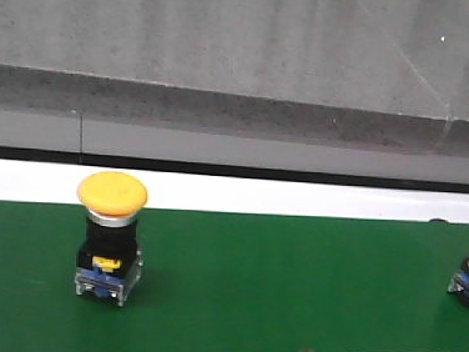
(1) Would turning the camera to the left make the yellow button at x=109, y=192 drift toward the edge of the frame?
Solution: No.
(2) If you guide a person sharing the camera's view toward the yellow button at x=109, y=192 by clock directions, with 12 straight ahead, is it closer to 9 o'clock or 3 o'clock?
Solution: 9 o'clock.
